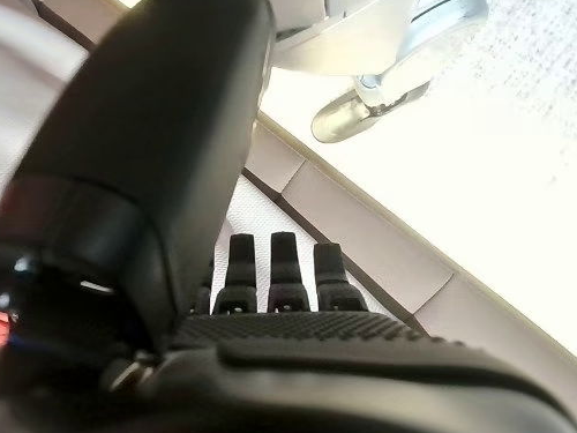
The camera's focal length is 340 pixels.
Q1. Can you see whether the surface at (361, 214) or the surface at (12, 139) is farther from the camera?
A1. The surface at (361, 214).

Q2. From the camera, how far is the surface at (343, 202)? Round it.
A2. About 51 centimetres.

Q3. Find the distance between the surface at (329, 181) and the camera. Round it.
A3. About 51 centimetres.

